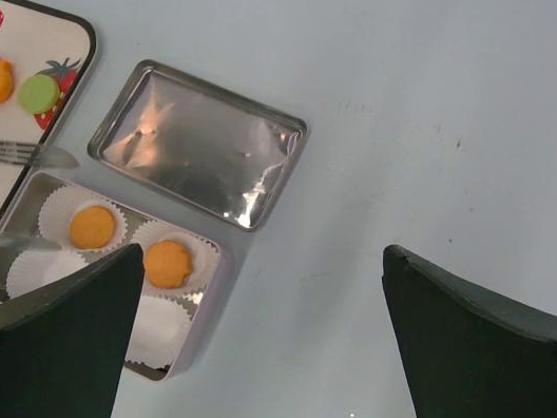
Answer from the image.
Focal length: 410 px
Operator: The metal tin at (221, 151) vs. the orange cookie at (167, 259): which is farther from the gripper fingertips?
Robot: metal tin
Operator: In terms of the image's left and right, which way does the metal tin at (221, 151) go to reach the green disc at (40, 92)?
Robot: left
Operator: To get to the green disc at (40, 92), does the orange cookie at (167, 259) need to travel up or down in the frame?
Robot: up
